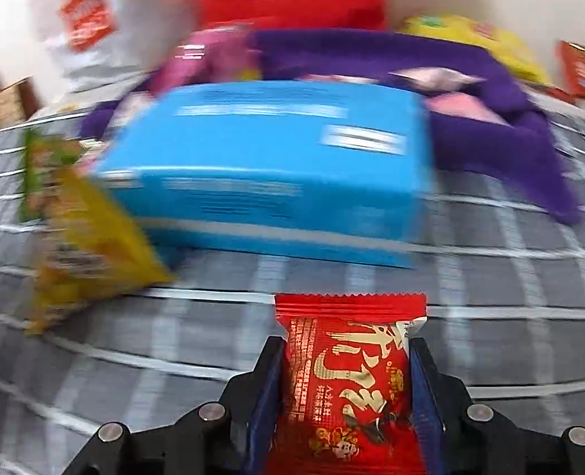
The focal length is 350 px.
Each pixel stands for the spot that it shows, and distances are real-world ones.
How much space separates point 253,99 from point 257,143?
3.8 cm

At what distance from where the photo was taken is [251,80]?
26.0 cm

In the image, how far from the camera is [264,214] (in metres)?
0.15

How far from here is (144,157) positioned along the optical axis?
0.484 ft

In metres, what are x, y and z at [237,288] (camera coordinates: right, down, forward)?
(-0.026, 0.023, 0.160)

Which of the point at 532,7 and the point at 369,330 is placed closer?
the point at 369,330

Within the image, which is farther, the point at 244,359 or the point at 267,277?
the point at 267,277

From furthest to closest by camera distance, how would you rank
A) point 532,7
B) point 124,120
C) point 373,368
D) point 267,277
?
point 532,7 > point 124,120 > point 267,277 > point 373,368

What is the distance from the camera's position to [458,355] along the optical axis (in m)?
0.12

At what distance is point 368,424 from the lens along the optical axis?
86mm

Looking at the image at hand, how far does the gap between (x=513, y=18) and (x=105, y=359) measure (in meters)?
0.60

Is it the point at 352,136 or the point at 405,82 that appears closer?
the point at 352,136

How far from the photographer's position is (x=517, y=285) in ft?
0.47

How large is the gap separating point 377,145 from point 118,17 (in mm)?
411

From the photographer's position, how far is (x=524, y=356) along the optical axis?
0.12 m

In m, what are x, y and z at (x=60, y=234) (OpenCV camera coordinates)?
(-0.105, -0.003, 0.130)

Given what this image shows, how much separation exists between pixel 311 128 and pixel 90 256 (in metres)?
0.11

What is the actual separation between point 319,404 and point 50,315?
0.466 ft

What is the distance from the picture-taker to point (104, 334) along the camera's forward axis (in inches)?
5.88

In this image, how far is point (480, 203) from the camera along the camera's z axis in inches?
7.18

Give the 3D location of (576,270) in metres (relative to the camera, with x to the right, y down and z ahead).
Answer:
(0.152, 0.016, 0.141)

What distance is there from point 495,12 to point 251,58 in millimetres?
380

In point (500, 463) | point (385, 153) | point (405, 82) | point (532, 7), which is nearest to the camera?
point (500, 463)
